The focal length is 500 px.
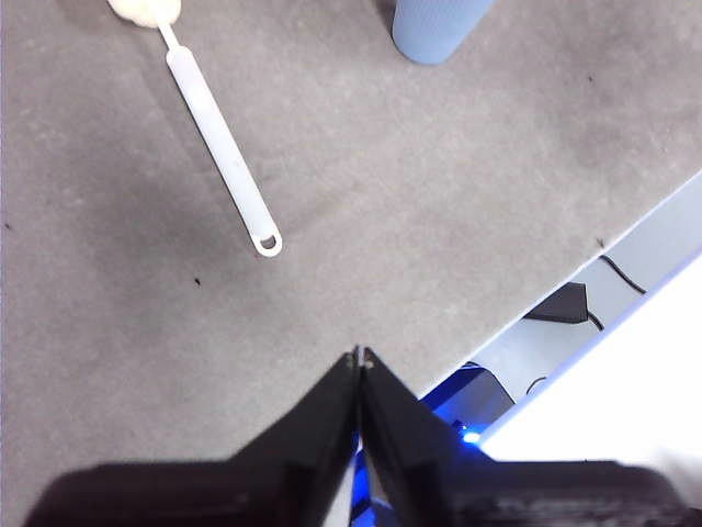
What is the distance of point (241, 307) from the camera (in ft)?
1.118

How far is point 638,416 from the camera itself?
386 mm

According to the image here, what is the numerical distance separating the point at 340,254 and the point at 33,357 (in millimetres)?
206

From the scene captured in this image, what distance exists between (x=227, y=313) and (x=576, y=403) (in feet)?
0.870

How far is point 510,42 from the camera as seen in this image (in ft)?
1.511

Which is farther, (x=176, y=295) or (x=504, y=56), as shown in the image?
(x=504, y=56)

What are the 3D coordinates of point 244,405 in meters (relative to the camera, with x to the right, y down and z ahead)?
(-0.075, 0.092, 0.324)

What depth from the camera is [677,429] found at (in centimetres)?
39.3

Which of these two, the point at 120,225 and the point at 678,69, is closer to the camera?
the point at 120,225

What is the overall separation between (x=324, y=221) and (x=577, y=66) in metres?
0.293

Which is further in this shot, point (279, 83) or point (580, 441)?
point (279, 83)

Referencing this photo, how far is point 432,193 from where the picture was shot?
397 mm

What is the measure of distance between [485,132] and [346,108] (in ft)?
0.397

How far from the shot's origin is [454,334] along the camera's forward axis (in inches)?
14.44

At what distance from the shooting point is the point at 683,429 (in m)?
0.395

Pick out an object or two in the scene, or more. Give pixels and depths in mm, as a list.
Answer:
- cup brush (221, 144): 353 mm

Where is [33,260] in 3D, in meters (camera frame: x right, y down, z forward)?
(-0.210, -0.002, 0.322)

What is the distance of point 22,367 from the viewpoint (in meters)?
0.304
